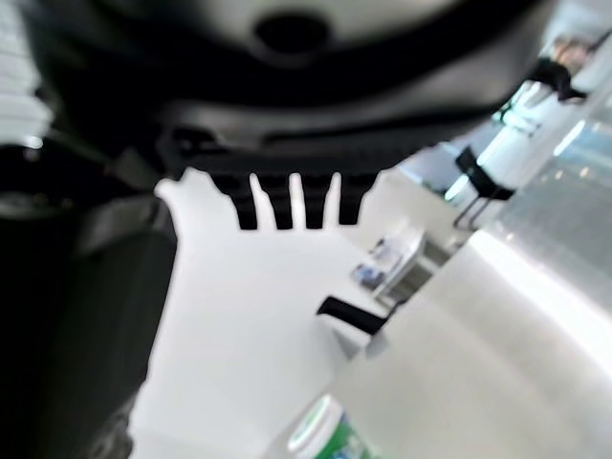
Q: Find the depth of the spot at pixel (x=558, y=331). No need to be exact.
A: 18 cm
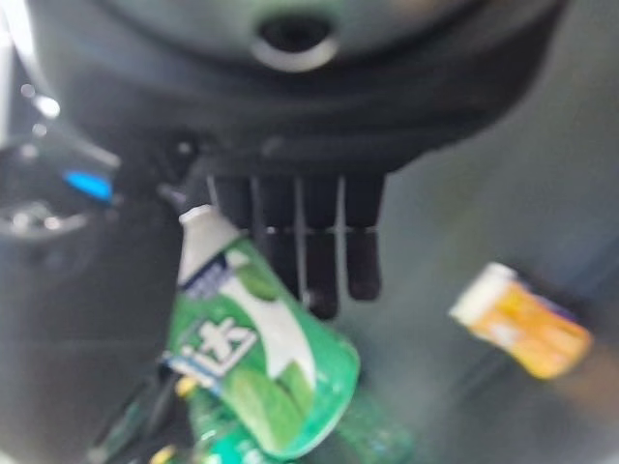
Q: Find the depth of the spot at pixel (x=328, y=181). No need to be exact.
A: 11 cm
